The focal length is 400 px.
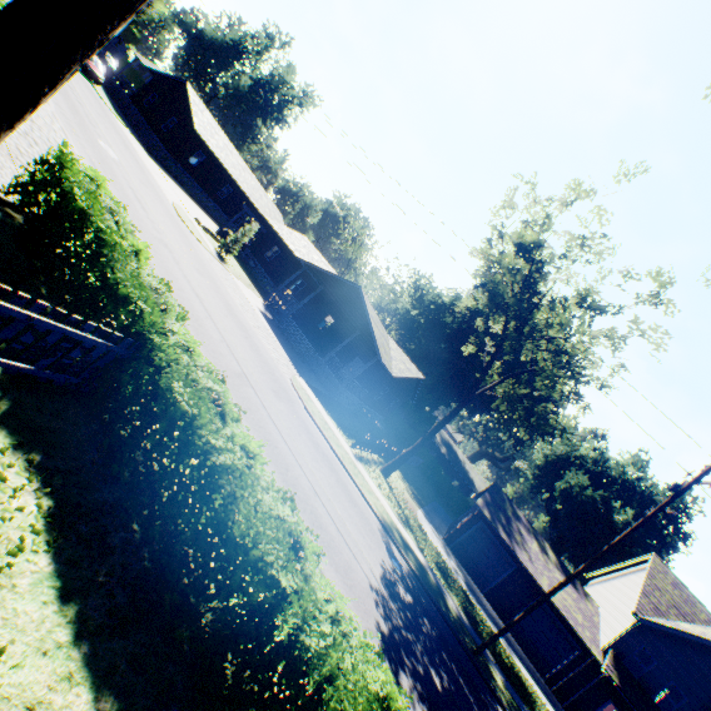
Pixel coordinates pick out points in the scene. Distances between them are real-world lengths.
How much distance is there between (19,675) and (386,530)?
14.8 m

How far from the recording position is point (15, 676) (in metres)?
3.54

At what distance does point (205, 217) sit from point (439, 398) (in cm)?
3751

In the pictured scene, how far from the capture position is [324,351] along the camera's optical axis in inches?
1388

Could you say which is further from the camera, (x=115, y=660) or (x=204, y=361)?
(x=204, y=361)

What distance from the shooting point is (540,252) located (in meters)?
24.6

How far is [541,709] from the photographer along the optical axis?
19.3 meters

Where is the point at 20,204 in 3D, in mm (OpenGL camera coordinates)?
(-6848, 3094, -8230)

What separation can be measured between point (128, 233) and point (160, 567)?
21.6ft

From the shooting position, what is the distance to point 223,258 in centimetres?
2997

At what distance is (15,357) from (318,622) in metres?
5.63

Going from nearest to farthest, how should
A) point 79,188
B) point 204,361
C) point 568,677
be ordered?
point 204,361, point 79,188, point 568,677

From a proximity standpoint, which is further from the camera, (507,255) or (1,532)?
(507,255)

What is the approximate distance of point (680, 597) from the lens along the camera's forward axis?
1068 inches

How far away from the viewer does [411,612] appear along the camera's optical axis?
42.5ft

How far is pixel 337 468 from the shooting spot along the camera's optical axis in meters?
17.2

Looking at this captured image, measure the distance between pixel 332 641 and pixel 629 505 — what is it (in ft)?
225

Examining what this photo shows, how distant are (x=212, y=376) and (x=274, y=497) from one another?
2.37 metres

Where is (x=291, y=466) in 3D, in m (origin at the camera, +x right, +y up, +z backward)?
(-2.00, -3.45, -12.61)

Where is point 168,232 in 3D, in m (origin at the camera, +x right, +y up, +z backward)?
(-9.34, 6.18, -20.04)

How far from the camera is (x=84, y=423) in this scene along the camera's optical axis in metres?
6.24

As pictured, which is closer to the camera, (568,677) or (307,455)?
(307,455)

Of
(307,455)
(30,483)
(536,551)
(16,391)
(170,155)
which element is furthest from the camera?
(170,155)
